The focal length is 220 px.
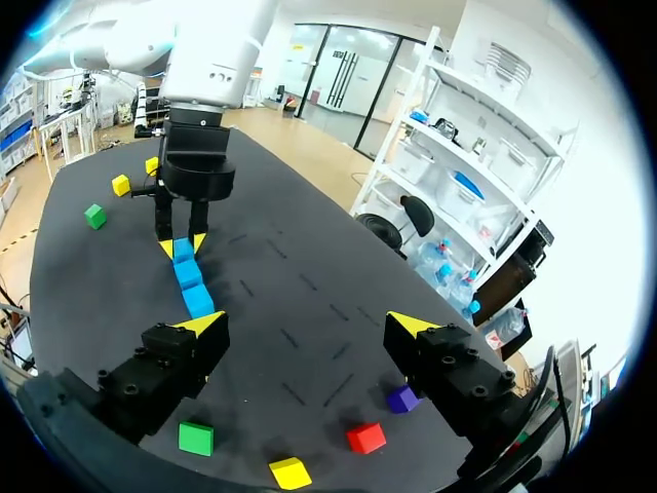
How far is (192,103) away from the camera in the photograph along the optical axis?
14.5cm

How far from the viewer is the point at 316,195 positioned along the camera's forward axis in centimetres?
50.5

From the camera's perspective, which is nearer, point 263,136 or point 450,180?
point 450,180

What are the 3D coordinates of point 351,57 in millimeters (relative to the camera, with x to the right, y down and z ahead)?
(586, -2892, 2495)

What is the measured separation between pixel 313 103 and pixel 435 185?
286.1 centimetres

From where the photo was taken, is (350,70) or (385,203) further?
(350,70)

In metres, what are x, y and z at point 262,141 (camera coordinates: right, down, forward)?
(-0.649, -1.221, 2.449)

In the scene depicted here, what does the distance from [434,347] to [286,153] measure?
256.7cm

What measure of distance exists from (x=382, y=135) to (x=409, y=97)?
78.22 inches

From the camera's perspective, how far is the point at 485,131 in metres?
1.154

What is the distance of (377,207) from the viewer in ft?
5.164

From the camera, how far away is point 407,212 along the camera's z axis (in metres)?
1.191

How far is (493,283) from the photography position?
1.137 metres

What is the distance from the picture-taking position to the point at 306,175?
2.140 m

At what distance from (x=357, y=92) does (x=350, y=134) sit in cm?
71.7

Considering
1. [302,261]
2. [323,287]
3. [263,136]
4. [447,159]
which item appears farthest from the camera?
[263,136]

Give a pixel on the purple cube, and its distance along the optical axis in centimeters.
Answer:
(402, 396), 19.5 centimeters

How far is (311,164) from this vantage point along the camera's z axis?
2362 millimetres
